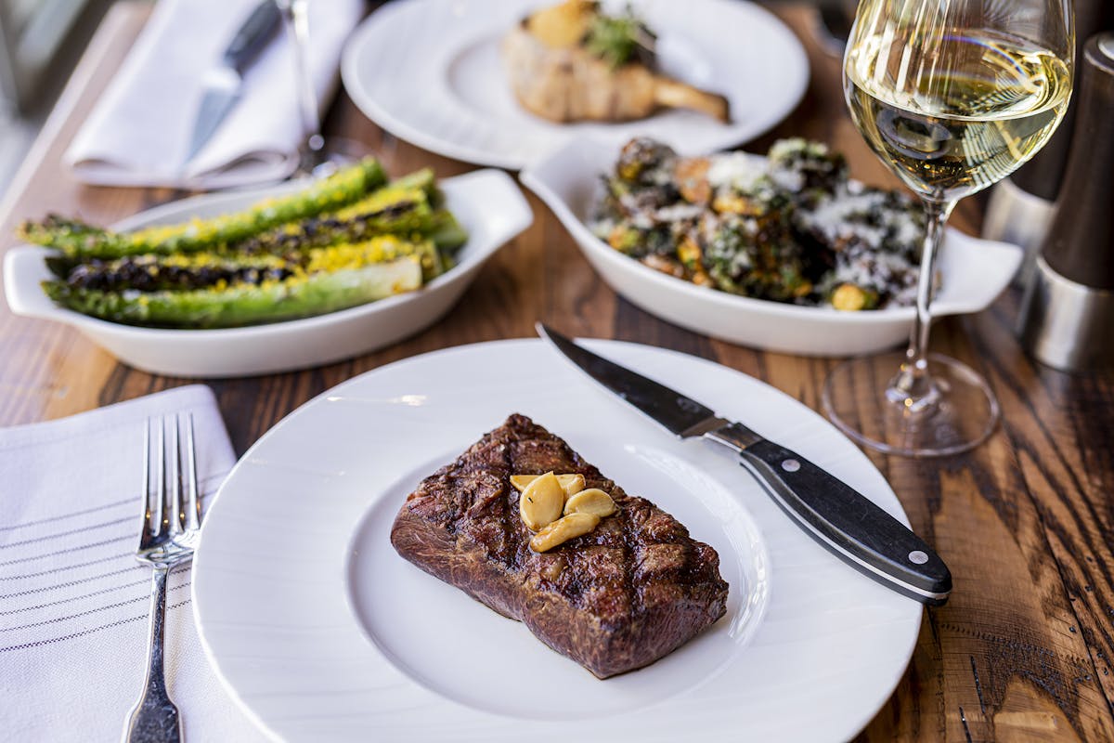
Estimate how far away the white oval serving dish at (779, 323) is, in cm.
84.2
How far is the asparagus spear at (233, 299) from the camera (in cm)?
83.5
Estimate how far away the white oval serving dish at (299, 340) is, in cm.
83.2
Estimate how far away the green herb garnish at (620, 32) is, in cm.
107.0
